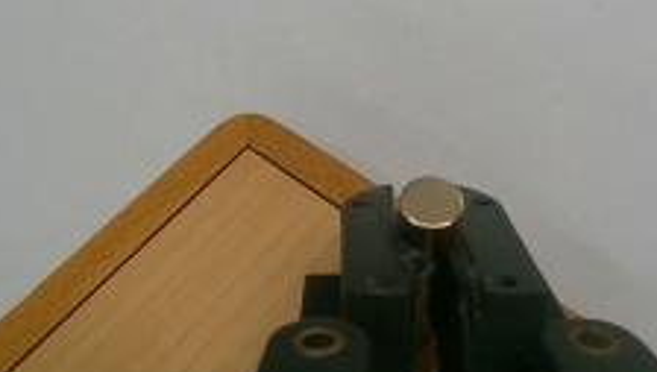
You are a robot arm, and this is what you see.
<question>Where along the depth axis is point (306, 112), counting from the camera in centimetres?</question>
<answer>Estimated at 16.5 cm.</answer>
<question>what is distance of point (92, 262) to the camera
Measure in centimetres.</question>
<answer>The camera is 13.5 cm from point (92, 262).</answer>
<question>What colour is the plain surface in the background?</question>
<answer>Light grey</answer>
<question>whether point (250, 241) is farther from the viewer than point (497, 106)
Write 1 for yes and 0 for no.</question>
<answer>0</answer>
<question>Seen from the camera, which is farther off, point (153, 4) or the small brass-coloured round-headed pin near (432, 203)?</question>
<answer>It's point (153, 4).</answer>
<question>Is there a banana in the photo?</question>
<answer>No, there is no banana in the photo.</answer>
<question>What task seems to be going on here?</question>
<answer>Gripping a small round-topped metal object</answer>
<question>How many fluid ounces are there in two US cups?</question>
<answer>There are 16 US fluid ounces in two US cups.</answer>
